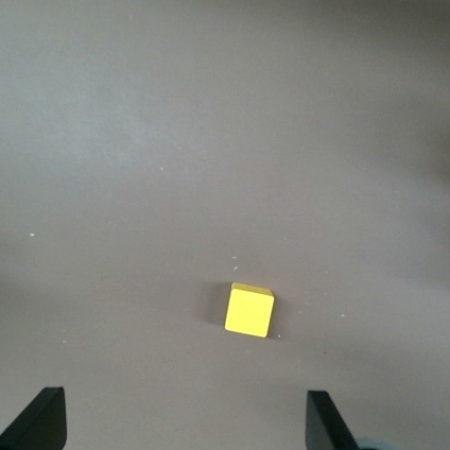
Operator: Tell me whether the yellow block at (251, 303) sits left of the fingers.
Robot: No
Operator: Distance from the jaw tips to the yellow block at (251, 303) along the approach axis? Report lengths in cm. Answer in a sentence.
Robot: The approach depth from the fingertips to the yellow block at (251, 303) is about 31.9 centimetres.
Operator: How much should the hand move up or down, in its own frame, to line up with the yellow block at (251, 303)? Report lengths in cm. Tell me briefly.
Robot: Move the gripper 3.9 centimetres down.
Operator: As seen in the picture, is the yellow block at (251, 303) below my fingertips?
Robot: No.
